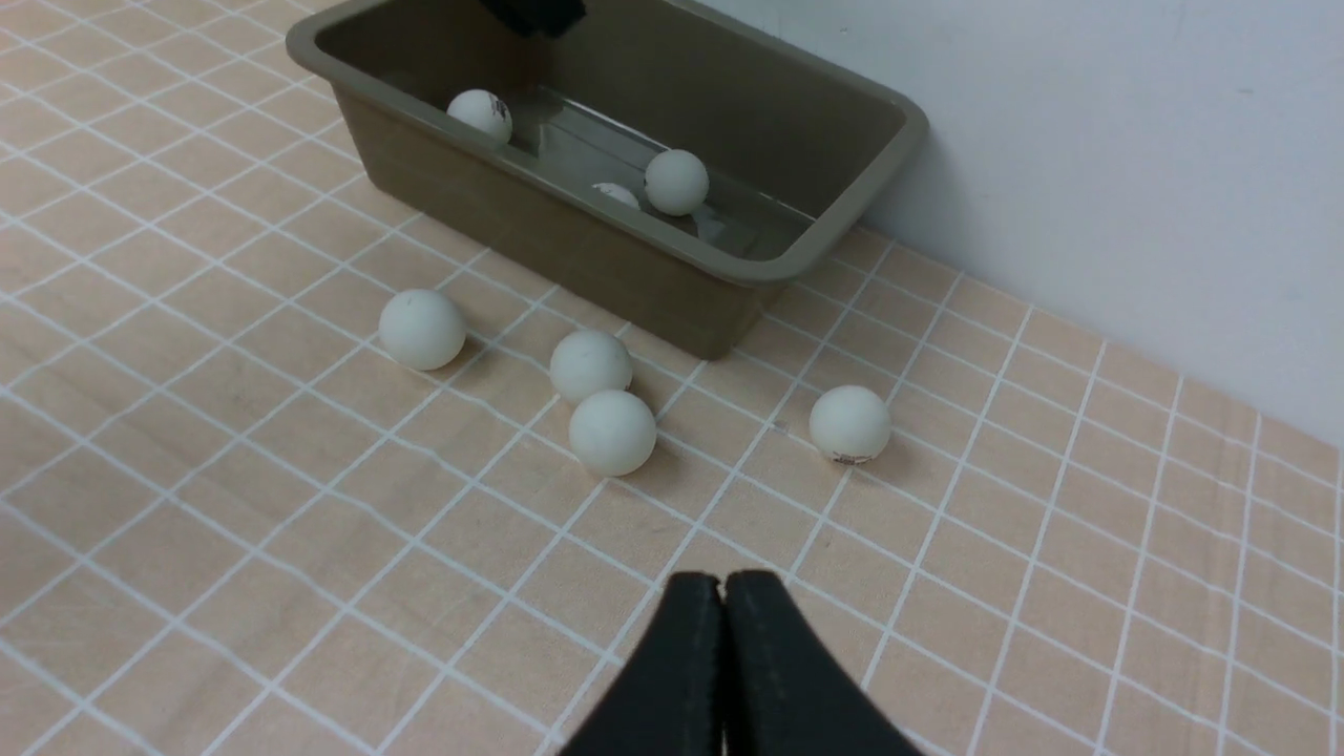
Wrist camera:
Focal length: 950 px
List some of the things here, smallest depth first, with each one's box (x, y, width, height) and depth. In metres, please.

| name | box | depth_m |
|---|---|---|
| white ball | [569, 390, 87, 87] | 0.422 |
| white ball | [549, 330, 84, 74] | 0.448 |
| white ball | [379, 290, 87, 81] | 0.449 |
| white ball | [810, 385, 82, 80] | 0.456 |
| white ball | [645, 149, 65, 67] | 0.568 |
| white ball | [447, 89, 66, 57] | 0.576 |
| brown plastic bin | [287, 0, 640, 359] | 0.618 |

